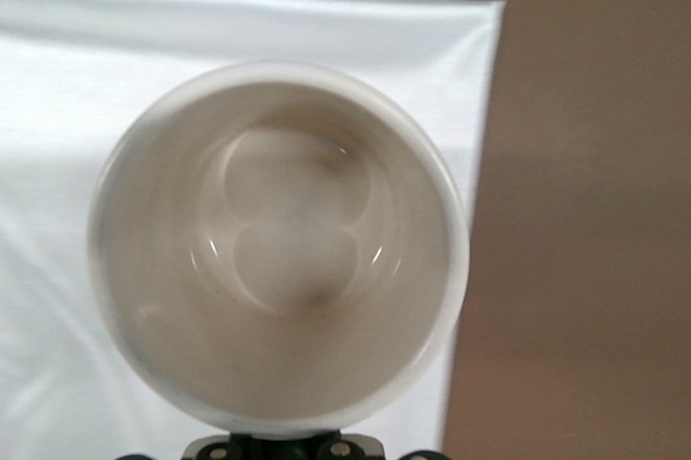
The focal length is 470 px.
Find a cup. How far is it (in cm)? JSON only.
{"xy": [279, 239], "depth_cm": 19.5}
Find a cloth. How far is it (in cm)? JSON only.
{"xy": [51, 53], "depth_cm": 27.3}
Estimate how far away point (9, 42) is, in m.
0.272
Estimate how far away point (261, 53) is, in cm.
27.3
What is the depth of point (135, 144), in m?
0.137
